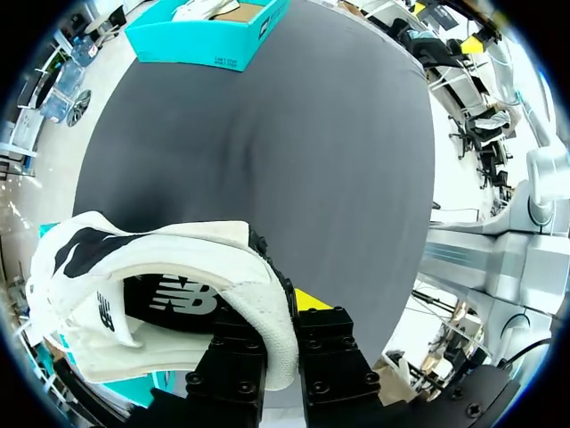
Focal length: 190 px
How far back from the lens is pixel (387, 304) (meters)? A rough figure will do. 0.45 m
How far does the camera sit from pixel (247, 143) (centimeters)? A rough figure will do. 33 cm
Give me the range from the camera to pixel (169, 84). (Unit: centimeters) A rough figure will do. 28 cm
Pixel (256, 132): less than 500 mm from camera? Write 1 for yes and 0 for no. 1
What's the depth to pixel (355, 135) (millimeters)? 392 mm
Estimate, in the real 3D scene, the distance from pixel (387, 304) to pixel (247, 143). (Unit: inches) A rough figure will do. 22 in
